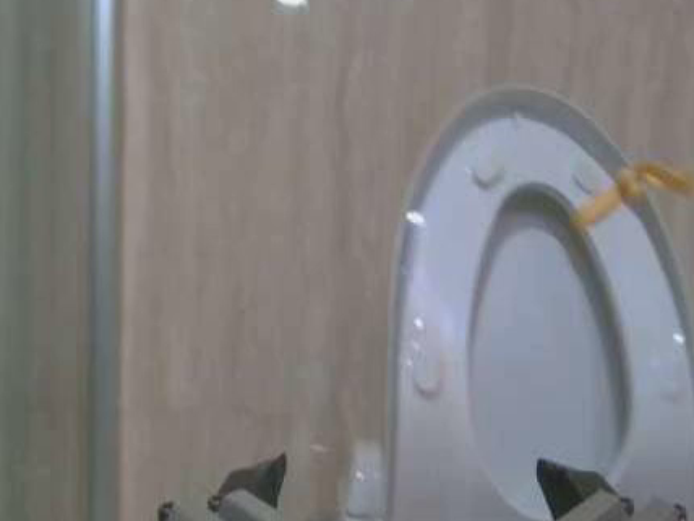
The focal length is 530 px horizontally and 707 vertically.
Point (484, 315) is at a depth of 0.614 metres.
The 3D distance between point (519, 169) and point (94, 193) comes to 0.622 metres.
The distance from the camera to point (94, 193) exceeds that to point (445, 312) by 0.264 metres.
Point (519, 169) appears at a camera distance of 0.618 metres.
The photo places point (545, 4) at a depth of 0.944 metres.
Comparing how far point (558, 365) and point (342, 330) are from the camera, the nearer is point (558, 365).
